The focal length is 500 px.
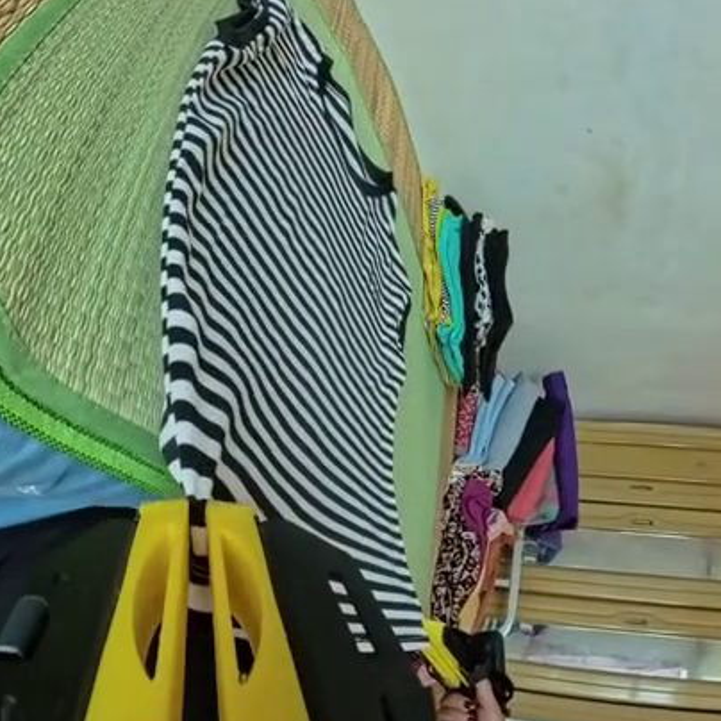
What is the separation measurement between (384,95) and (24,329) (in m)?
1.16

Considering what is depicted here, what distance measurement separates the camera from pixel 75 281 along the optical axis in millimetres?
248

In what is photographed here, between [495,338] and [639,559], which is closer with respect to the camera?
[495,338]

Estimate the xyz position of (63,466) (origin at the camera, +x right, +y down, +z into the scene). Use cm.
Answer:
(-16.8, 5.4, 24.7)

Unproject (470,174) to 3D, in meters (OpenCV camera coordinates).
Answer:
(0.340, -0.555, 1.507)

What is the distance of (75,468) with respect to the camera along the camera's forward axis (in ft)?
0.83

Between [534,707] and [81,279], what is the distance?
7.901 ft

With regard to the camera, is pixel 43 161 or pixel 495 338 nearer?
pixel 43 161

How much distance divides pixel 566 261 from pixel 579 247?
0.262ft

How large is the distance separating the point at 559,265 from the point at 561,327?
14.34 inches

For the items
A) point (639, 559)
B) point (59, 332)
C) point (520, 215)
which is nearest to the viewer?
point (59, 332)

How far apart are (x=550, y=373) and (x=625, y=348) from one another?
14.14 inches

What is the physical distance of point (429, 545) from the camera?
1.33 meters

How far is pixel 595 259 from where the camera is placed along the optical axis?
1.72m

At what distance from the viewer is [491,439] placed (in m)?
1.90

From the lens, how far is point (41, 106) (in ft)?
0.77

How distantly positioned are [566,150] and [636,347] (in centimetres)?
102.0

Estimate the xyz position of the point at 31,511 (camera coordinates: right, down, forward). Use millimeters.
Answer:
(-281, 118, 353)

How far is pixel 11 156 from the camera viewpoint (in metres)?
0.21

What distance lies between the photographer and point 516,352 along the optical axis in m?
2.26

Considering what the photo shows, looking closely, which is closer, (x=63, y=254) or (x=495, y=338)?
(x=63, y=254)

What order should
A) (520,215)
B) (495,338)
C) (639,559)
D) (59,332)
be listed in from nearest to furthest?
(59,332) < (495,338) < (520,215) < (639,559)

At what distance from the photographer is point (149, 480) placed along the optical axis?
0.28m
